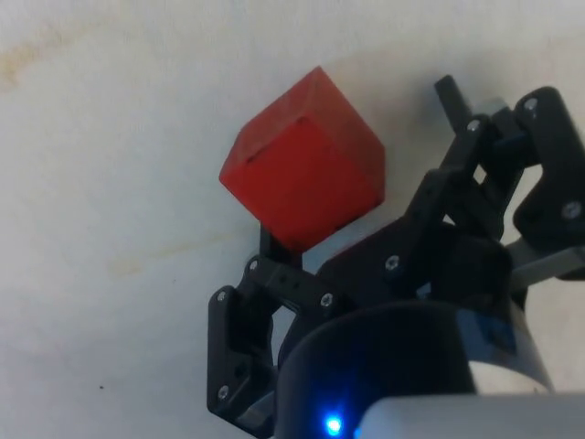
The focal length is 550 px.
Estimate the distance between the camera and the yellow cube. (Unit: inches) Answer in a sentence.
There isn't a yellow cube in this view.

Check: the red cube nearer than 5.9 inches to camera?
No.

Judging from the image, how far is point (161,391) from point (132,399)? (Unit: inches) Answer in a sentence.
Point (161,391) and point (132,399) are 1.0 inches apart.

